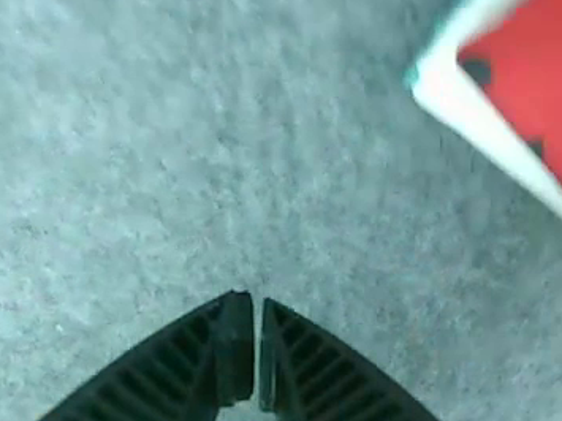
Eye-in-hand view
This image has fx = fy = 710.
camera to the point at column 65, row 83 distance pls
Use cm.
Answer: 20.7 cm
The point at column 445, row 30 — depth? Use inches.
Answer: 7.1 in
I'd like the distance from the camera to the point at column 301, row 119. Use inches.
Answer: 8.1 in
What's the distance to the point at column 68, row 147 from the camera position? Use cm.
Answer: 21.5 cm
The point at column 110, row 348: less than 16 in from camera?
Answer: yes
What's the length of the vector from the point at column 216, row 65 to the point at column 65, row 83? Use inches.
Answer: 1.7 in
